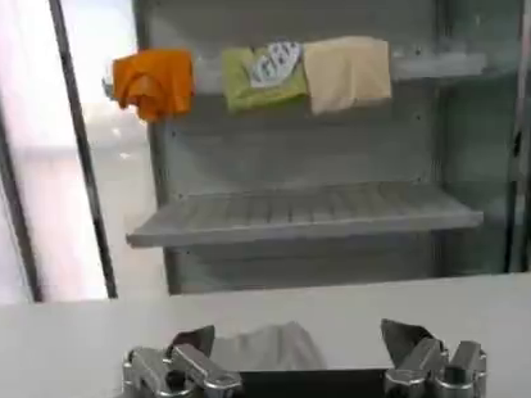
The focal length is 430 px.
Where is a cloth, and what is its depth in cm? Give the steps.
Pixel: (346, 60)
Endpoints: (308, 79), (389, 66)
Size in the image = √((389 - 308)² + (79 - 66)²) = 82 px
Real size ≈ 18.8 cm
Distance = focal length · real size / size in the image = 430 · 18.8 / 82 = 98.6 cm
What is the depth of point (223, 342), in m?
0.41
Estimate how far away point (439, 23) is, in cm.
128.3
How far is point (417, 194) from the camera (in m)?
1.26
